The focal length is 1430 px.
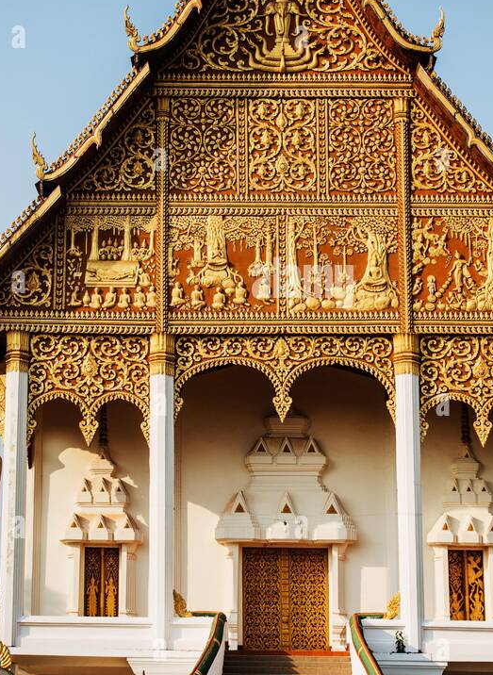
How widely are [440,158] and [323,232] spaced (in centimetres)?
240

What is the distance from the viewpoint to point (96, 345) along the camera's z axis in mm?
22832

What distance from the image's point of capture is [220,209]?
2321 cm

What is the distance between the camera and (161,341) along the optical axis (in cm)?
2254

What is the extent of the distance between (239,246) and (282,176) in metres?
1.41

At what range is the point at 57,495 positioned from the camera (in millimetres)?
24951

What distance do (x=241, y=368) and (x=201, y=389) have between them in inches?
32.5

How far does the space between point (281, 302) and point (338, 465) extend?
13.0ft

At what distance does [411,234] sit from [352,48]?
3.46 m

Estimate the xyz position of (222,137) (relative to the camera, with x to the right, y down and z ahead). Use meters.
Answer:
(-0.39, -3.31, 23.62)

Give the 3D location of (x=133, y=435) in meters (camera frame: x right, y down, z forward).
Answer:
(-1.98, 1.71, 25.24)

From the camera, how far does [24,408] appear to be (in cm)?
2252

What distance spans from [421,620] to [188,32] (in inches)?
407

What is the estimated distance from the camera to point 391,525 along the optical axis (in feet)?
81.6

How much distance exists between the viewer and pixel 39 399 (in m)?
22.6

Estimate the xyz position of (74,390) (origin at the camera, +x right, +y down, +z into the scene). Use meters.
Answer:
(-2.70, 0.84, 22.68)

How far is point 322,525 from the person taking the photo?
2473 centimetres

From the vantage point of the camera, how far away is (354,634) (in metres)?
21.9
